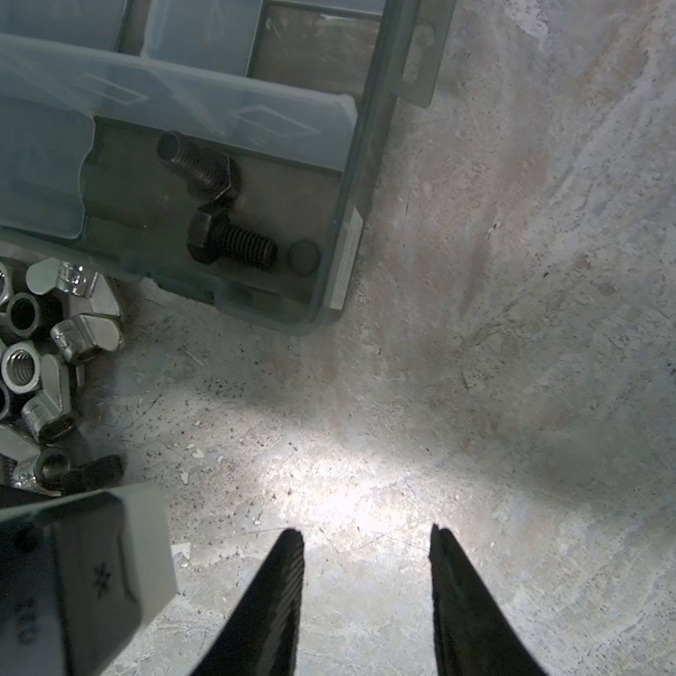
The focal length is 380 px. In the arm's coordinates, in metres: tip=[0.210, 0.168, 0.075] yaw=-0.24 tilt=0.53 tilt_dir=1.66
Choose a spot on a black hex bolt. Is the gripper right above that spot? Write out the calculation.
Black hex bolt: at (214, 238)
Where the gripper would land: (389, 463)
Offset right in the picture: about -0.069 m
Offset up in the picture: about 0.090 m
Picture right, in the arm's axes = (cos(yaw), sin(yaw)) = (cos(-0.24), sin(-0.24)) = (0.971, -0.238)
Picture up, in the arm's axes = (-sin(yaw), cos(yaw)) = (0.238, 0.971)
Move = offset right * picture right + offset up * picture up = -0.069 * (0.971, -0.238) + 0.090 * (0.238, 0.971) = (-0.046, 0.104) m
Goal = tip + move = (0.210, 0.168) + (-0.046, 0.104) = (0.164, 0.272) m
Length of the move = sqrt((-0.046)^2 + 0.104^2) = 0.114 m
Lined up (within 0.02 m)? 0.114 >= 0.02, so no
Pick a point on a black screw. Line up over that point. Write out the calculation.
Black screw: at (203, 167)
Where the gripper would land: (389, 463)
Offset right in the picture: about -0.072 m
Offset up in the picture: about 0.116 m
Picture right, in the arm's axes = (cos(yaw), sin(yaw)) = (cos(-0.24), sin(-0.24)) = (0.971, -0.238)
Picture up, in the arm's axes = (-sin(yaw), cos(yaw)) = (0.238, 0.971)
Move = offset right * picture right + offset up * picture up = -0.072 * (0.971, -0.238) + 0.116 * (0.238, 0.971) = (-0.042, 0.130) m
Goal = tip + move = (0.210, 0.168) + (-0.042, 0.130) = (0.168, 0.298) m
Length of the move = sqrt((-0.042)^2 + 0.130^2) = 0.137 m
Already lined up (within 0.02 m)? 0.137 >= 0.02, so no
